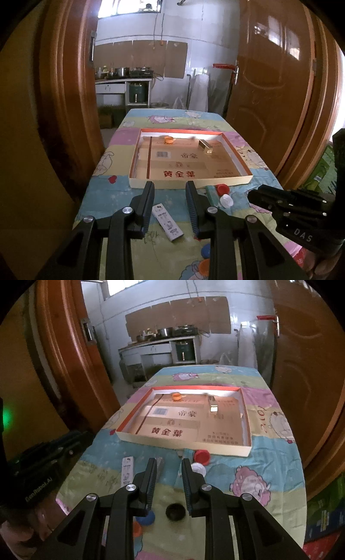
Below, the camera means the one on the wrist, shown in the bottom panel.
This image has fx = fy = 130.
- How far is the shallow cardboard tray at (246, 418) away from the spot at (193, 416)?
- 13.2 cm
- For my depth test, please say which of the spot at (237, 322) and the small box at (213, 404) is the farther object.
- the spot at (237, 322)
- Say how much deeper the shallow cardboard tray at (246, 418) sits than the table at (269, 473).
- 8.7 cm
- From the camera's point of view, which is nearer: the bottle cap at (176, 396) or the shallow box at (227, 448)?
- the shallow box
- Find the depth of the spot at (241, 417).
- 29.9 cm
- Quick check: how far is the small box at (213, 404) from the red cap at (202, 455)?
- 14.7 cm
